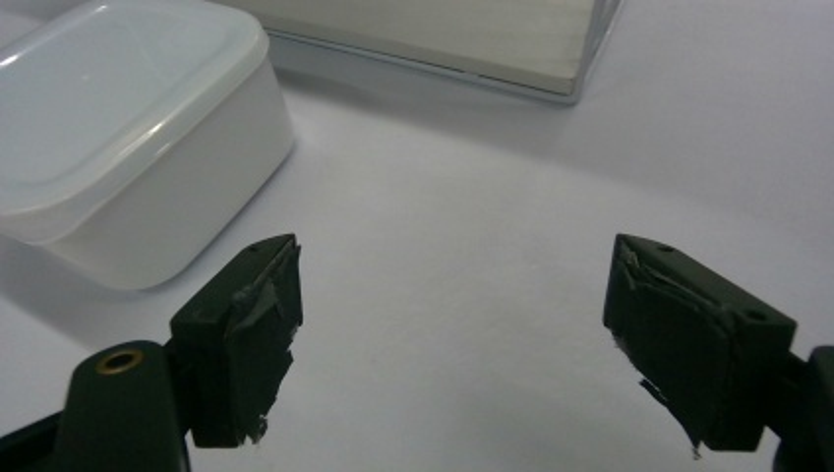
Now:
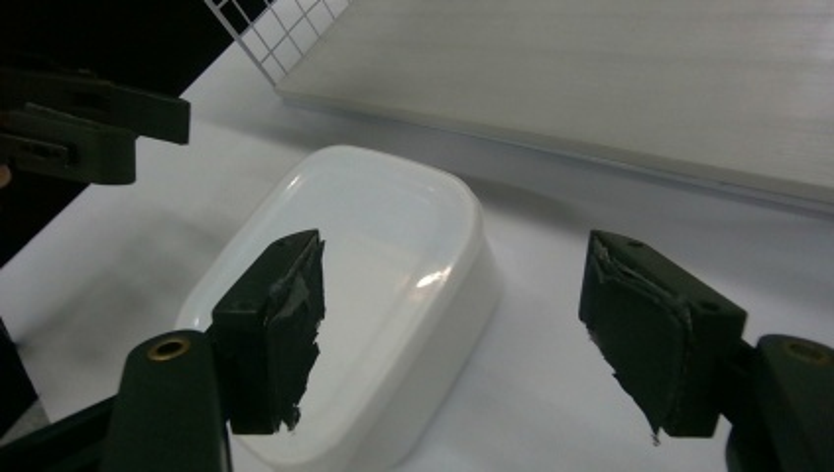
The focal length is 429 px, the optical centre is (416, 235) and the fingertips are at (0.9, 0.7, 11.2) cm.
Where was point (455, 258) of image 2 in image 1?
[235, 61]
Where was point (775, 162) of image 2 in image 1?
[522, 62]
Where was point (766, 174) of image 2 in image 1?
[514, 68]
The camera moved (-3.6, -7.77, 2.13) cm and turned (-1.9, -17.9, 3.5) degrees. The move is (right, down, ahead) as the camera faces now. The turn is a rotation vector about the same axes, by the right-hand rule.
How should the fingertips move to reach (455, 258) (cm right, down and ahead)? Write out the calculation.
Same point in image 1: (235, 61)
Lens distortion: small
With the camera's turn undone = (235, 61) rotated by (1.9, 17.9, -3.5) degrees = (368, 65)
Shift in y = 65 − 258 = -193 px
Pixels from centre = 65 − 235 = -170 px
Depth = (focal length × move down − pixels from centre × move ahead) ÷ shift = (429 × (-7.77) − (-170) × 2.13) ÷ (-193) = (-3333.33 − (-362.1)) ÷ (-193) = -2971.23 ÷ (-193) = 15.4 cm
Right of the camera = (x − centre x) × depth ÷ focal length = (455 − 416) × 15.4 ÷ 429 = 1.4 cm
Down from the camera = (y − centre y) × depth ÷ focal length = (258 − 235) × 15.4 ÷ 429 = 0.8 cm
From the fingertips = (right, down, depth) − fingertips = (1.4, 0.8, 15.4) − (0.9, 0.7, 11.2) = (0.5, 0.1, 4.2) cm
Would the fingertips close on that exact spot? no
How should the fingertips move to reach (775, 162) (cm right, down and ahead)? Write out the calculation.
Same point in image 1: (522, 62)
Lens distortion: small
With the camera's turn undone = (522, 62) rotated by (1.9, 17.9, -3.5) degrees = (671, 8)
Shift in y = 8 − 162 = -154 px
Pixels from centre = 8 − 235 = -227 px
Depth = (focal length × move down − pixels from centre × move ahead) ÷ shift = (429 × (-7.77) − (-227) × 2.13) ÷ (-154) = (-3333.33 − (-483.51)) ÷ (-154) = -2849.82 ÷ (-154) = 18.5 cm
Right of the camera ≈ 15.7 cm
Down from the camera ≈ -3.2 cm
From the fingertips = (right, down, depth) − fingertips = (15.7, -3.2, 18.5) − (0.9, 0.7, 11.2) = (14.8, -3.9, 7.3) cm
Would the fingertips close on that exact spot? no
